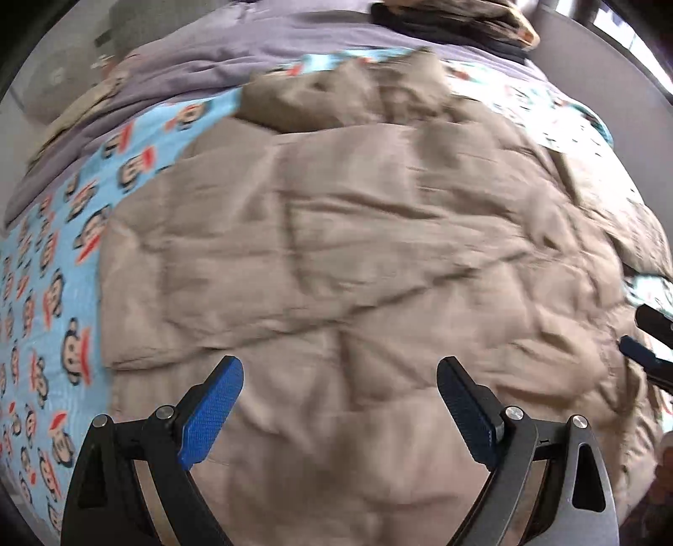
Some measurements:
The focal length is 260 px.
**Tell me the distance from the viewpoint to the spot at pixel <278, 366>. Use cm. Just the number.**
14.6

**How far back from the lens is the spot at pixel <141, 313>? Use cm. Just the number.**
14.9

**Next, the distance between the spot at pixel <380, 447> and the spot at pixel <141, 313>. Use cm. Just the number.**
18.4

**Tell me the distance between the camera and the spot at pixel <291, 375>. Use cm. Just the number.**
14.5

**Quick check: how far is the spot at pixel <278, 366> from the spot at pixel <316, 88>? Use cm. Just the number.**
23.5

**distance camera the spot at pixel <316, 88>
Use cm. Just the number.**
18.9

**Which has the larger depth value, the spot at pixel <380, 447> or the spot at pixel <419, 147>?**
spot at pixel <419, 147>

